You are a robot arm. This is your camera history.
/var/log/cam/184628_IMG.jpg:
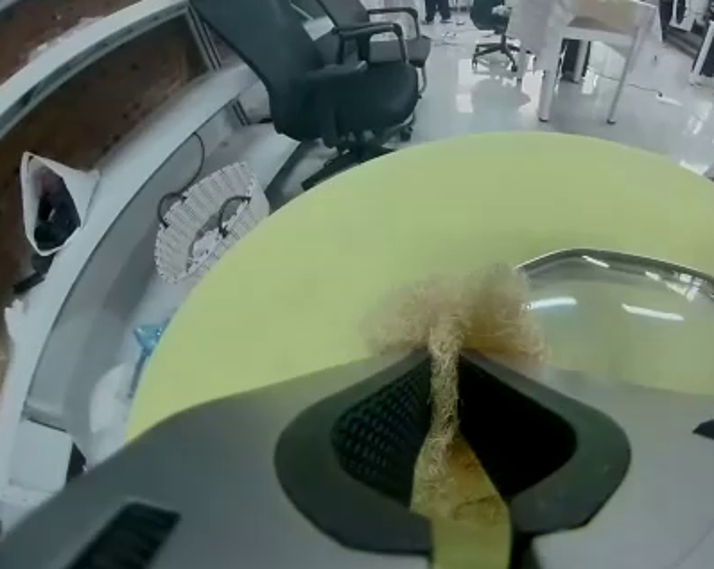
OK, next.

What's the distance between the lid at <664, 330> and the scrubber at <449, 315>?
Roughly 0.141 meters
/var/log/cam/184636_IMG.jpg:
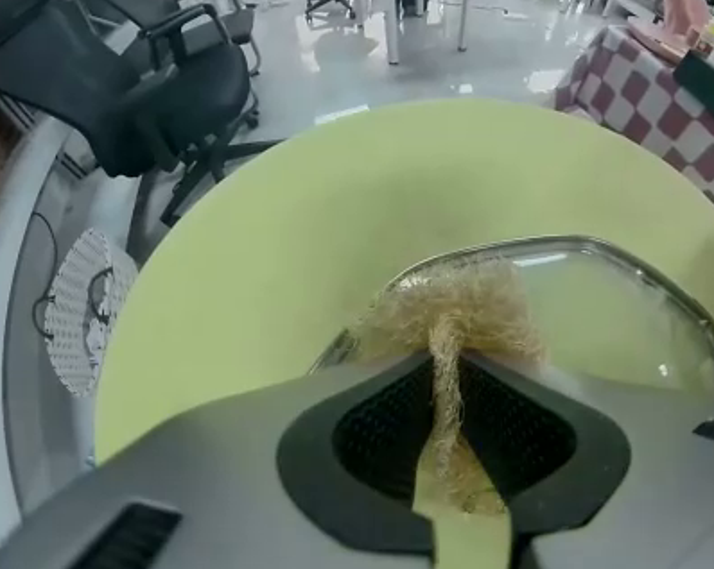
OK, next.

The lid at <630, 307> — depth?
Roughly 0.122 meters
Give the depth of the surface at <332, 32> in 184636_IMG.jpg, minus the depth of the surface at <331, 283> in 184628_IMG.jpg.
1.424 meters
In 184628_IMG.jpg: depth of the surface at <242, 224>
Roughly 0.826 meters
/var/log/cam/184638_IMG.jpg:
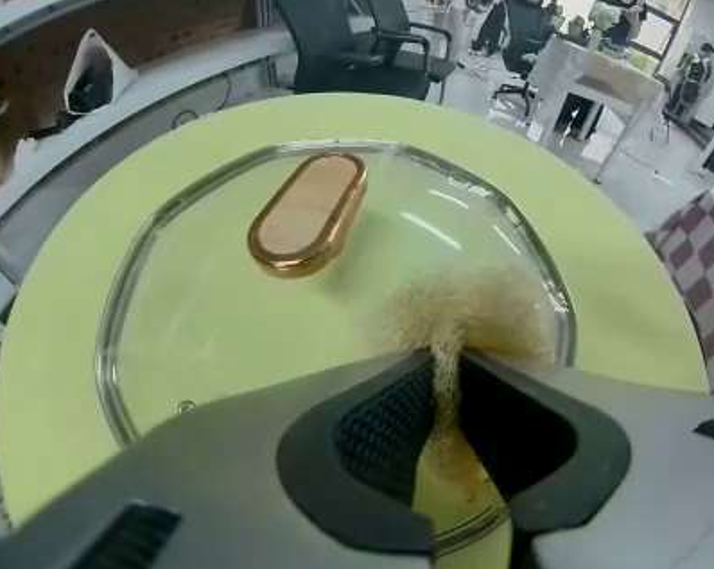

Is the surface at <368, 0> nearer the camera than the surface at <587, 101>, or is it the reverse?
The surface at <368, 0>
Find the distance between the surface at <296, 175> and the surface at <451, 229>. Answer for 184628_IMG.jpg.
Roughly 1.499 meters
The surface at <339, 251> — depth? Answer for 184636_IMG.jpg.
Roughly 0.179 meters
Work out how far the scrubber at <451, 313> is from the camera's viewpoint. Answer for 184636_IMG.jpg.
Roughly 0.112 meters
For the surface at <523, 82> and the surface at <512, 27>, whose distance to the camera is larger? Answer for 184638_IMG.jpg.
The surface at <523, 82>
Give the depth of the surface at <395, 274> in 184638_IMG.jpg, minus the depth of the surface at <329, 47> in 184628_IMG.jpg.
-1.058 meters
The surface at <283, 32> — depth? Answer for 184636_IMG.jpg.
Roughly 1.750 meters
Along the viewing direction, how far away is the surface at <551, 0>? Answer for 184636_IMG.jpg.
Roughly 1.533 meters
